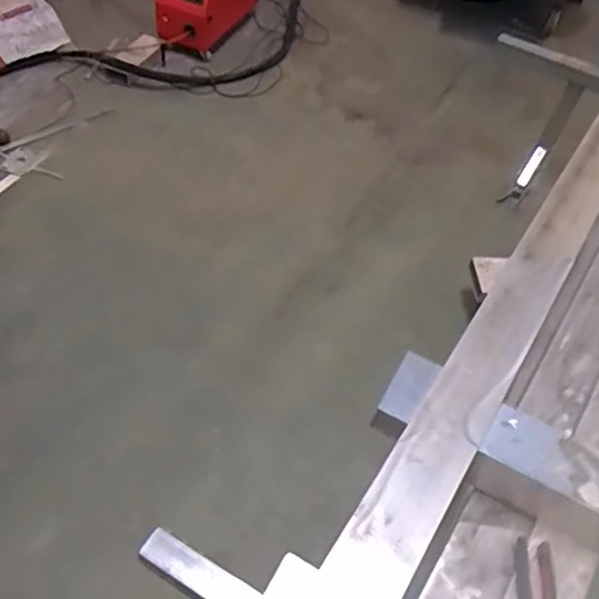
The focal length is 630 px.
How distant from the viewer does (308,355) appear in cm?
185.1

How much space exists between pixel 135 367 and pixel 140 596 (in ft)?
2.170

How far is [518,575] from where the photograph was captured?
0.942 metres

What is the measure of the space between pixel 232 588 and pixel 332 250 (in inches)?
48.51

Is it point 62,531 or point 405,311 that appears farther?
point 405,311

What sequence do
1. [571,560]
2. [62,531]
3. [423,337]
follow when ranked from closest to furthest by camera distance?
[571,560] → [62,531] → [423,337]

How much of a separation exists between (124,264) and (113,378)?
411mm

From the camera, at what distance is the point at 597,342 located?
4.020ft

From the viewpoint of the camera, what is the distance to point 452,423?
0.907 meters

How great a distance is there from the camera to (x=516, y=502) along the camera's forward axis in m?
0.995

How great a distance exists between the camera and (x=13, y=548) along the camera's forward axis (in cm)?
144.6

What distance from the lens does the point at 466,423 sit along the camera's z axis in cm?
90.9

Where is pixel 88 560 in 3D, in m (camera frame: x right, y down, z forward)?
(-0.504, 0.627, 1.467)

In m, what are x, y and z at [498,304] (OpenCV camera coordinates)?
(0.336, 0.009, 1.072)

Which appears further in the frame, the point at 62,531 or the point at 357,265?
the point at 357,265

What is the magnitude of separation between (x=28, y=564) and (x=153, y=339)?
71.3 cm

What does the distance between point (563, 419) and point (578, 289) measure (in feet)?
1.126

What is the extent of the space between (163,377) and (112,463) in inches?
12.30

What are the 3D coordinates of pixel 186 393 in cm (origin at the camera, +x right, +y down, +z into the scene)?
(-32.5, 27.1, 178.5)

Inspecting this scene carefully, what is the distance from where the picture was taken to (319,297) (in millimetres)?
1948

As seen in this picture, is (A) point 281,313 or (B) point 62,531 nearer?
(B) point 62,531

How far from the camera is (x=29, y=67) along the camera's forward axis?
250.1 centimetres

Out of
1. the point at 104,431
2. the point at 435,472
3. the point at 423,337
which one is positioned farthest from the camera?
the point at 423,337
